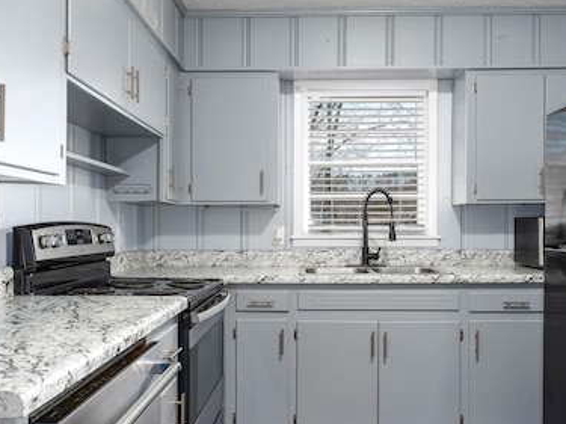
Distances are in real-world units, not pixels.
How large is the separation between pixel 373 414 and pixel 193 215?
5.24ft

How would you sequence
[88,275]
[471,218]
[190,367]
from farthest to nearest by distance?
[471,218] → [88,275] → [190,367]

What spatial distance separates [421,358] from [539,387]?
2.06 ft

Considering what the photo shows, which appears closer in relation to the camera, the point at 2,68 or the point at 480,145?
the point at 2,68

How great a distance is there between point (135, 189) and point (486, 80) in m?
2.07

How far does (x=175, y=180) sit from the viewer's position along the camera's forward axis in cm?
318

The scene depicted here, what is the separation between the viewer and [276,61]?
10.7 feet

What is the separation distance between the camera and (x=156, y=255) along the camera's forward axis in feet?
11.4

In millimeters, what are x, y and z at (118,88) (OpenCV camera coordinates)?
(-642, -482, 2202)

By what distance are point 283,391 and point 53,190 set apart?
4.91 feet

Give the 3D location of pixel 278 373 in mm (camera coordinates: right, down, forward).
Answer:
(-23, 843, 2862)

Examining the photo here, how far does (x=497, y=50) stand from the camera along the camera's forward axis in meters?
3.20

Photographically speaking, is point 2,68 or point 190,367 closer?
point 2,68

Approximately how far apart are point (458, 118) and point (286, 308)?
62.1 inches

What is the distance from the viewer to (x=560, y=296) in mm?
2063

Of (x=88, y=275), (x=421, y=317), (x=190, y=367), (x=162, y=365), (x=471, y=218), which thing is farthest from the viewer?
(x=471, y=218)

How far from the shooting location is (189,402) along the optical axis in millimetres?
1928

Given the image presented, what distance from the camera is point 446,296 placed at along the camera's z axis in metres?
2.83

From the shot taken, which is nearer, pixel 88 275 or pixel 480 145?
pixel 88 275

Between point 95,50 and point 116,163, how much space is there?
1067 millimetres

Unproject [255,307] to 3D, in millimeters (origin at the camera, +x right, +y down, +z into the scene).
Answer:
(-140, 496, 2871)

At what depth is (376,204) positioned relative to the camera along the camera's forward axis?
3.50 meters

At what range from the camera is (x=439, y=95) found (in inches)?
138
